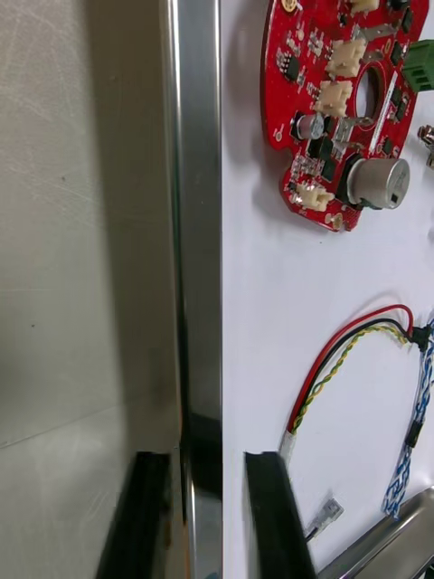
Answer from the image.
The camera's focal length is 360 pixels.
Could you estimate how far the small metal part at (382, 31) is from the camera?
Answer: approx. 4.1in
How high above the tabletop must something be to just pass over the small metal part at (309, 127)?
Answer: approx. 0.9in
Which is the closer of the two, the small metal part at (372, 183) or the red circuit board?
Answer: the red circuit board
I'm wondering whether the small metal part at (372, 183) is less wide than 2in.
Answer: yes
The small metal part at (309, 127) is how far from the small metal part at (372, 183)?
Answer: approx. 1.3in
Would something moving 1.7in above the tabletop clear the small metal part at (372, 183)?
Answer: yes
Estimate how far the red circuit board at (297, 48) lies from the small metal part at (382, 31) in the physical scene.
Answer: approx. 1.4in
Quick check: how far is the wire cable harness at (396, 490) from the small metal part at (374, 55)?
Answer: approx. 11.2in
